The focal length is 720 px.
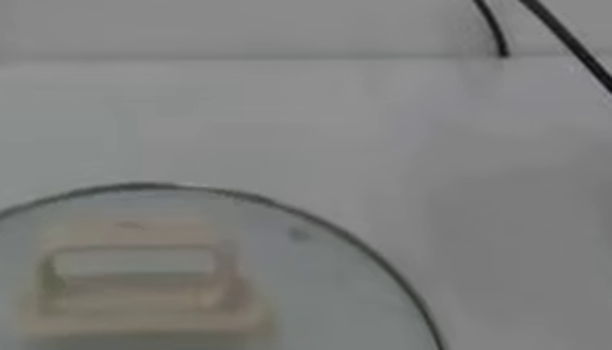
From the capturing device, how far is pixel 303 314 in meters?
0.342

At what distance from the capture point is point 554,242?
422mm

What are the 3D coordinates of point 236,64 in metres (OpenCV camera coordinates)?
(-0.062, -0.094, 0.620)

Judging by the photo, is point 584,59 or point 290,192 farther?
point 584,59

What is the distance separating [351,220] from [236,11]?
0.872ft

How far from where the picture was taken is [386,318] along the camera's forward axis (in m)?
0.345

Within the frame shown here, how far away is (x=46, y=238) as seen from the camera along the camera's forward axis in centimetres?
27.9

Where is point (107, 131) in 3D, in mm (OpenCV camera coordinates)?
(-141, -31, 496)

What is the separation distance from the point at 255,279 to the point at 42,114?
249mm

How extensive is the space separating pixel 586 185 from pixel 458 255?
12.6 centimetres

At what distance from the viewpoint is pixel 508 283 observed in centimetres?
38.6

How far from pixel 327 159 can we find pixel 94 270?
219mm

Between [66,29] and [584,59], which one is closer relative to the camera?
[584,59]

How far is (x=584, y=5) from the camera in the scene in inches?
26.45

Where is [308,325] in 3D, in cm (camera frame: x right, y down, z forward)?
(0.0, 7.0, 33.6)

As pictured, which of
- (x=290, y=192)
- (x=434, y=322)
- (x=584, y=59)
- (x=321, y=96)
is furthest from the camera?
(x=321, y=96)

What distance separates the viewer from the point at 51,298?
286 millimetres

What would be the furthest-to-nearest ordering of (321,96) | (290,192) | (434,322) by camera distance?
(321,96)
(290,192)
(434,322)

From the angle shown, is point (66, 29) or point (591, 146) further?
point (66, 29)

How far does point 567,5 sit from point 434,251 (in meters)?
0.353

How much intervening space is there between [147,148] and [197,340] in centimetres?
19.3

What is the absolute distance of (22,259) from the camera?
0.356m

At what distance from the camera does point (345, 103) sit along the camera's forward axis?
56.5 cm
